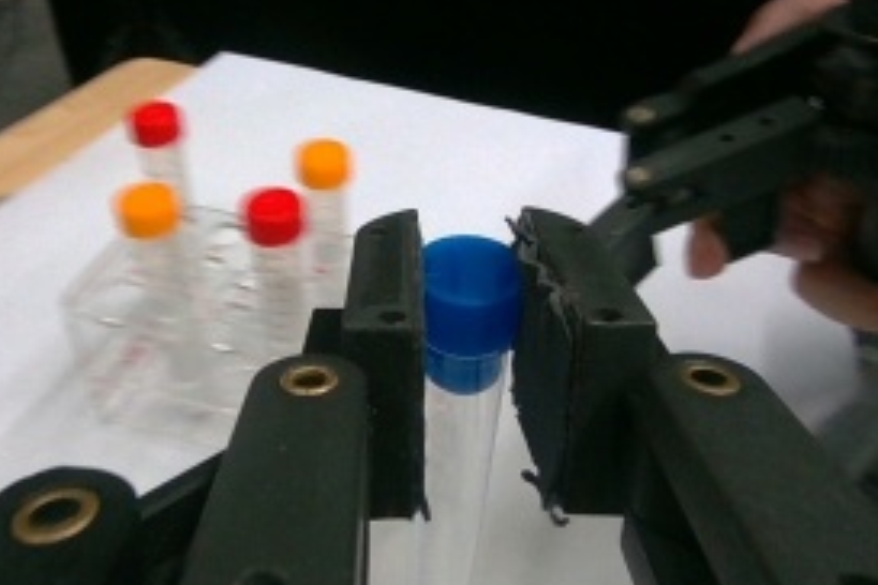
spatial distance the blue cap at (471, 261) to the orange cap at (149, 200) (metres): 0.179
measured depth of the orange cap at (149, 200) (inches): 9.4
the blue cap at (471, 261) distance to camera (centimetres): 8.9
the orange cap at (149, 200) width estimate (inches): 0.8
